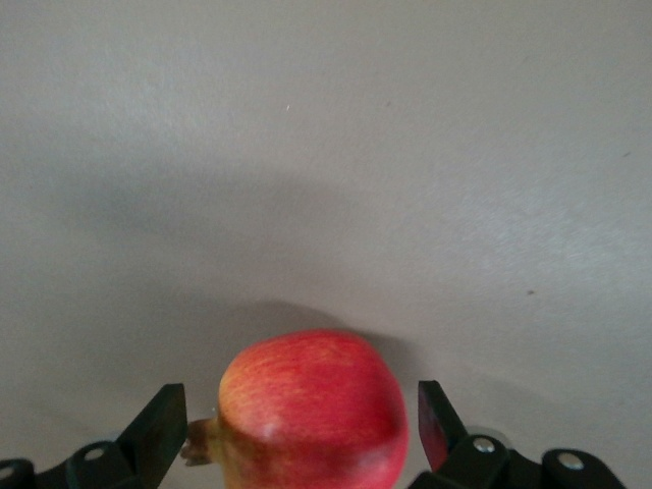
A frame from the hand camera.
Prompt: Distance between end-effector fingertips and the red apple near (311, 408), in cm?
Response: The fingertips are 3.2 centimeters from the red apple near (311, 408).

